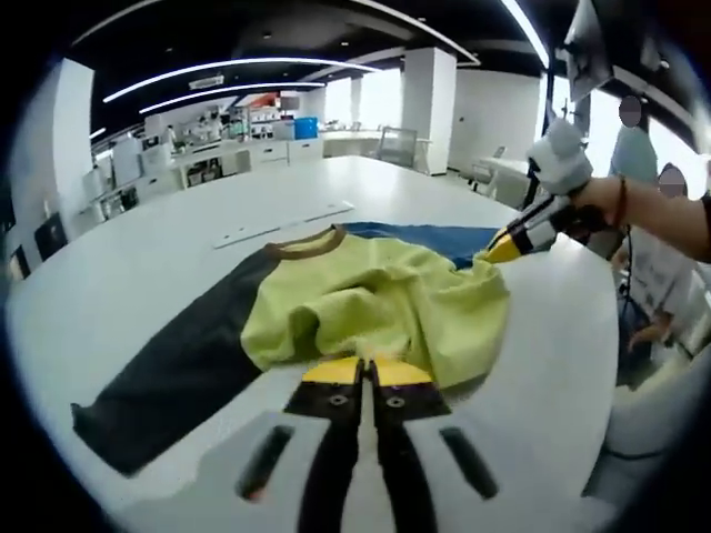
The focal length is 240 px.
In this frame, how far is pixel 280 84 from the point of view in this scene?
517.2cm

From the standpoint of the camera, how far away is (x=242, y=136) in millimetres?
4472

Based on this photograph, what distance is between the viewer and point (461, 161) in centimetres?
474.3

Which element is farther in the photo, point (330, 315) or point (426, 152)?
point (426, 152)

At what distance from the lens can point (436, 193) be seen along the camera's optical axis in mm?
635

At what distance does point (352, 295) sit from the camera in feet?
0.678

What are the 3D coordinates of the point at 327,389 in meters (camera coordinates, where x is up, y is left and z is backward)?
(-0.050, 0.014, -0.080)

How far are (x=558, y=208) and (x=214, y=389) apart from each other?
0.387m

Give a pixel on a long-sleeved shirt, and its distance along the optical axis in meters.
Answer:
[367,305], 0.210 meters

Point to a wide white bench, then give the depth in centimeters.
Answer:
(167, 249), 33.9 centimeters

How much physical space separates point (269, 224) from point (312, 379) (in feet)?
1.276

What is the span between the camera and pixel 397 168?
899 millimetres

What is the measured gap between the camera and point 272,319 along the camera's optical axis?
0.224m

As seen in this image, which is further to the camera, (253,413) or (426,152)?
(426,152)

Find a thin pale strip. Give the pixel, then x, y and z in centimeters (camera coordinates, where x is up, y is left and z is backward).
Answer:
(283, 224), at (6.7, 15.2, -42.5)

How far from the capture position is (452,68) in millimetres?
3317

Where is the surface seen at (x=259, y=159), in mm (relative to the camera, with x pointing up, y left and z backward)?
(985, 1021, -1979)

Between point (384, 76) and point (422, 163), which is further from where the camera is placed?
point (384, 76)

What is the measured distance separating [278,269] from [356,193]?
1.161 feet

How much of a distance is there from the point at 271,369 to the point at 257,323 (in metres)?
0.055
